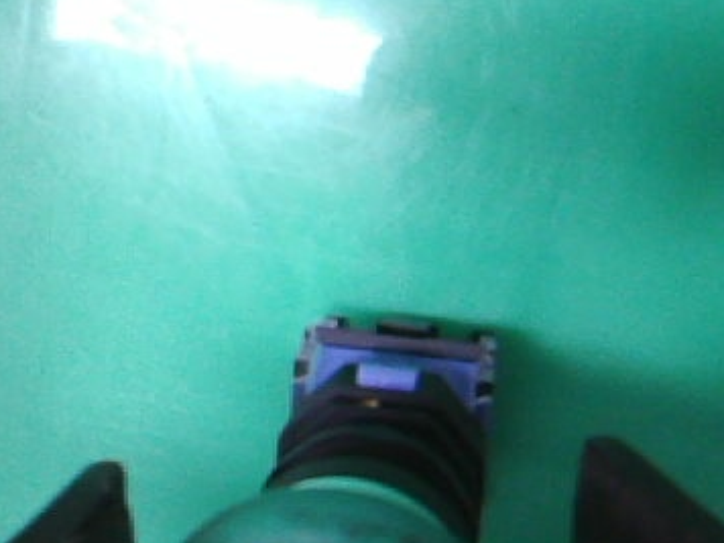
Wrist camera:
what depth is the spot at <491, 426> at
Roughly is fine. 0.17 m
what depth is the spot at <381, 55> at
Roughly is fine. 0.17 m
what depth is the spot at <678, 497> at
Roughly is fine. 0.10 m
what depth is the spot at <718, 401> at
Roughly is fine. 0.17 m
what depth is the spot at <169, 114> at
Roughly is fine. 0.17 m
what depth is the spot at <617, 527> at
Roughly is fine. 0.10 m
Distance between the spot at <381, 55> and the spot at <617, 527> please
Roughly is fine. 0.09 m
